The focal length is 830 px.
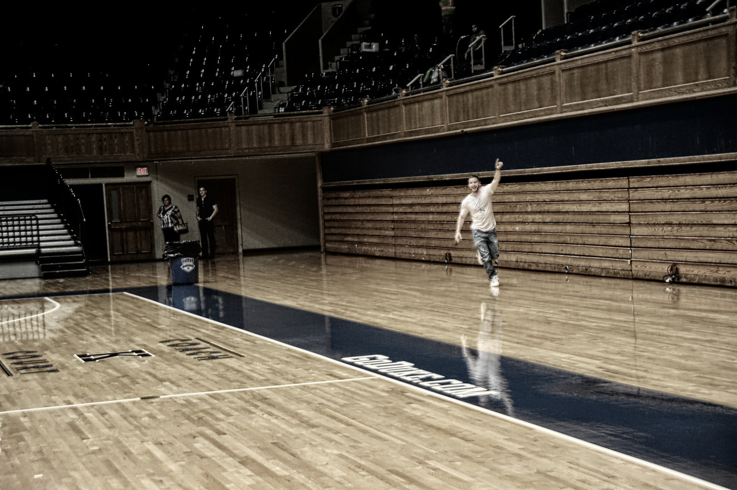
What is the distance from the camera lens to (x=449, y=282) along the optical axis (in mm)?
11570

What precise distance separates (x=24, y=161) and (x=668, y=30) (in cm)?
1361

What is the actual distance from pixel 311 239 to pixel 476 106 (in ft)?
28.6

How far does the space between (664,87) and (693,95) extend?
0.46 m

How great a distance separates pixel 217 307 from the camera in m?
10.0

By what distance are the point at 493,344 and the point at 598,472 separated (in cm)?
320

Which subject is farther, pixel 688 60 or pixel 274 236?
pixel 274 236

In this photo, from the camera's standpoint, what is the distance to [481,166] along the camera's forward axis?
13.4m

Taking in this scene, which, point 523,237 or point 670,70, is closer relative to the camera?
point 670,70

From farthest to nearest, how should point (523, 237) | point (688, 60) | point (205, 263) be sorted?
point (205, 263)
point (523, 237)
point (688, 60)

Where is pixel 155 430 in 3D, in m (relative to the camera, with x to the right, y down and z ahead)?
(-1.18, 1.03, 4.57)

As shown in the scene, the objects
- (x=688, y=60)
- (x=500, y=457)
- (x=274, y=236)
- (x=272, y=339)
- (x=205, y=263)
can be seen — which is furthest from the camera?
(x=274, y=236)

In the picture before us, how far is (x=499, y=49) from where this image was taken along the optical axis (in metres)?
15.8

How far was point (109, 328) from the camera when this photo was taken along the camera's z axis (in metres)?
8.64

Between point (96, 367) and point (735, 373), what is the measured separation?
183 inches

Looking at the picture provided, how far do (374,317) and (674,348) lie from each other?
3.27 metres

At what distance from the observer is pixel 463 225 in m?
14.7

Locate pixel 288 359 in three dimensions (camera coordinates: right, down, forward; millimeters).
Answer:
(-634, 910, 6574)

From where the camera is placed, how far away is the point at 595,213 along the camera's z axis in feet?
37.3

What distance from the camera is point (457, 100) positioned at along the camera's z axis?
13.6 meters

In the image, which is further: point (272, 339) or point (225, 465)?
point (272, 339)

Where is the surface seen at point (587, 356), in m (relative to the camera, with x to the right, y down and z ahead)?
(1.62, 0.83, 6.14)

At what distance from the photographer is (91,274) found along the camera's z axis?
51.9 feet
